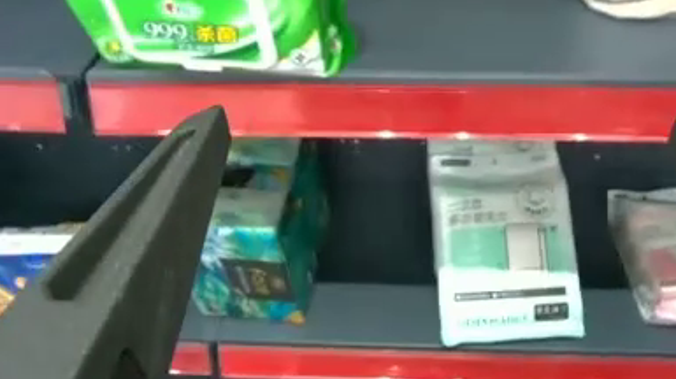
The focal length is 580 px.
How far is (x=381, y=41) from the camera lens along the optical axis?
45.8 centimetres

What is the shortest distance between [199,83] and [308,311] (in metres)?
0.429

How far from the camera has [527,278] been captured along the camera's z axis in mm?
697

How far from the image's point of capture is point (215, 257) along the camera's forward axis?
0.690 meters

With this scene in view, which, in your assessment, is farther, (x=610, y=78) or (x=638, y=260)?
(x=638, y=260)

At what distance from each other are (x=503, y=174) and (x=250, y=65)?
0.408 m

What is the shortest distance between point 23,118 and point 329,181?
0.387 meters

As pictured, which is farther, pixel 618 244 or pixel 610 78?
pixel 618 244

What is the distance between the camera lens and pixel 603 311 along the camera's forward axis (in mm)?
721

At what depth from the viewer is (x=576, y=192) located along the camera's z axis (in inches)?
32.04

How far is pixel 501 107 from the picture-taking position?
1.346 ft

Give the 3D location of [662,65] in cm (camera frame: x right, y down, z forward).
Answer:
(23.7, -9.0, 39.7)

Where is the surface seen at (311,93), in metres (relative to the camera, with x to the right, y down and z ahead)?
(-0.019, -0.069, 0.427)

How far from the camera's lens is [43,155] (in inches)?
34.46

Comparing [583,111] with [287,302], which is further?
[287,302]

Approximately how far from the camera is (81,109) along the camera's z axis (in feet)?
1.596

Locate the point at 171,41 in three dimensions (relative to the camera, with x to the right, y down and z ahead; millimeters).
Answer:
(-116, -104, 420)

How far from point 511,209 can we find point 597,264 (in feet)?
0.582

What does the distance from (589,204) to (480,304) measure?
25.0cm

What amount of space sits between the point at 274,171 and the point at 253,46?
278 mm

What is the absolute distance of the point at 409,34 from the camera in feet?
1.516
